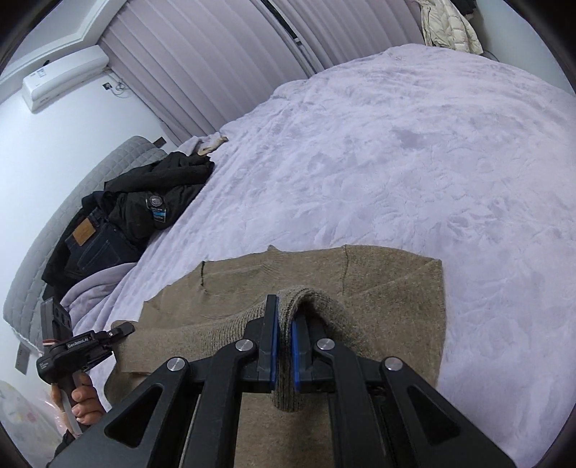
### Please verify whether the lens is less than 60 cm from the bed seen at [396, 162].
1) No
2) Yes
2

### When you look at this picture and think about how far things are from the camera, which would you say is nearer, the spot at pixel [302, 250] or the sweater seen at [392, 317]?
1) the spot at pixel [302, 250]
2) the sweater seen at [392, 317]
2

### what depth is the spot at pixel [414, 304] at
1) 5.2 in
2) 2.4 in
1

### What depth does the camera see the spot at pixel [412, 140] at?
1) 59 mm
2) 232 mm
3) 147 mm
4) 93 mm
2

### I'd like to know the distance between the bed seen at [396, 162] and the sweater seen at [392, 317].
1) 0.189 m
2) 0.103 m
1

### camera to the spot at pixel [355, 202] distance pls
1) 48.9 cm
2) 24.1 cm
2

